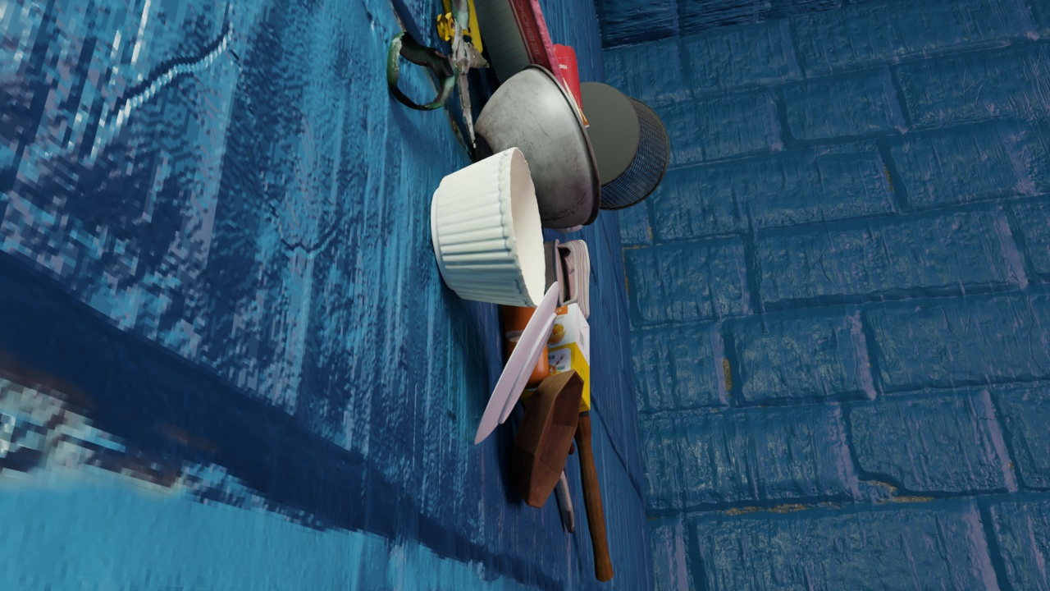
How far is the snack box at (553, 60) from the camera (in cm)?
81.0
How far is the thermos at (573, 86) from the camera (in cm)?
99.0
